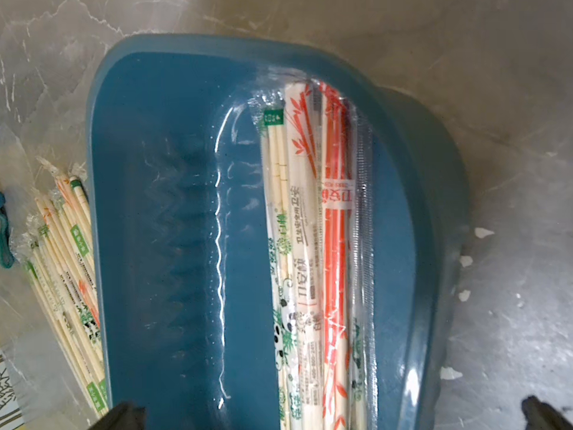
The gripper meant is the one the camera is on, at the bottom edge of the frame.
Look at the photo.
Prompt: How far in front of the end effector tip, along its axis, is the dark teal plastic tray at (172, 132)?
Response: About 0.129 m

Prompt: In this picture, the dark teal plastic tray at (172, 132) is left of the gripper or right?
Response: Left

